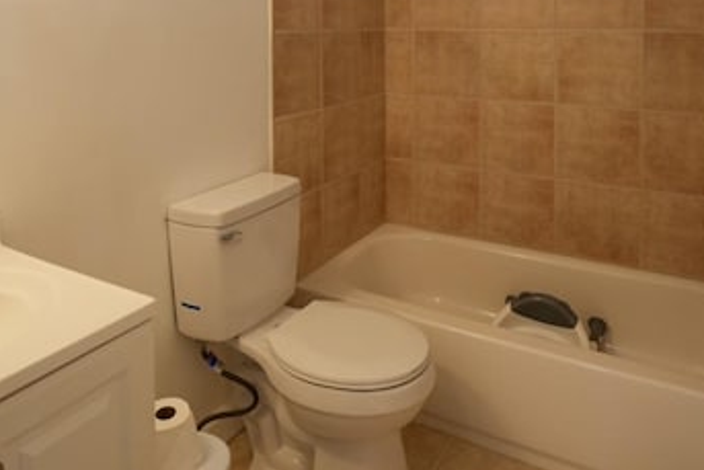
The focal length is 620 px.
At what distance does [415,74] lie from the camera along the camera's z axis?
2.74 meters

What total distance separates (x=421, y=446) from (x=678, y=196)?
1312 millimetres

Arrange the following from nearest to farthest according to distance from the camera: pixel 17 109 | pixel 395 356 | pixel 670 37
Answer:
pixel 17 109 → pixel 395 356 → pixel 670 37

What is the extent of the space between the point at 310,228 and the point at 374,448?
2.99ft

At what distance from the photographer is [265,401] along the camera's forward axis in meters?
1.94

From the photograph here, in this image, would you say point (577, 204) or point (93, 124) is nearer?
point (93, 124)

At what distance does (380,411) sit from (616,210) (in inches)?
56.9

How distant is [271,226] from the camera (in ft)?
6.14

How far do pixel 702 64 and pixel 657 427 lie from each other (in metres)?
1.27

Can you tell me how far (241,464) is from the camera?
2045 millimetres

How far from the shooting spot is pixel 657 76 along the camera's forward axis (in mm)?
2342

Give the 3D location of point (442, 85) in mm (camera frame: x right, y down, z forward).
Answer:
(390, -661, 2702)

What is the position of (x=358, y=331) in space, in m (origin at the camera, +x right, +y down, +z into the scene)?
(0.01, 0.26, 1.79)

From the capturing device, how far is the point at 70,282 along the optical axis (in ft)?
3.61

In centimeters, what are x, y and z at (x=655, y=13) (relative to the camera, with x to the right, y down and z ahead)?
(111, -82, 229)

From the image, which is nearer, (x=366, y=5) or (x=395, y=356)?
(x=395, y=356)

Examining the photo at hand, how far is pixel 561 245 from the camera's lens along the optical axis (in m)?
2.65

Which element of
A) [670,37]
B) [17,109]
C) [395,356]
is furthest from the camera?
[670,37]

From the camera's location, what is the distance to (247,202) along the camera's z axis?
1.77m

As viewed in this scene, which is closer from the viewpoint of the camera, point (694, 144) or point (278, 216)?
point (278, 216)

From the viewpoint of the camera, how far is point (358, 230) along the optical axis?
108 inches

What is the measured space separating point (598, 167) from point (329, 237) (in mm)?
1093

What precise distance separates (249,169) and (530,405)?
1134 millimetres
